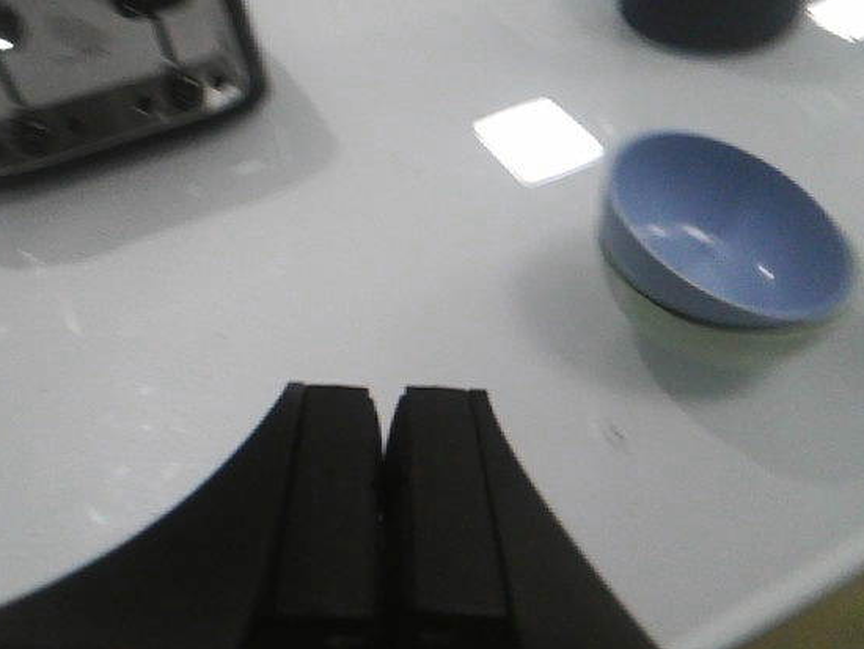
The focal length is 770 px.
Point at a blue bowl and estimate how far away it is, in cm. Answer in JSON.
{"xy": [709, 230], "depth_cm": 47.3}
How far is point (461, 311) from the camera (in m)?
0.48
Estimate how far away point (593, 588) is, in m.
0.07
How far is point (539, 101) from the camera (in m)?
0.65
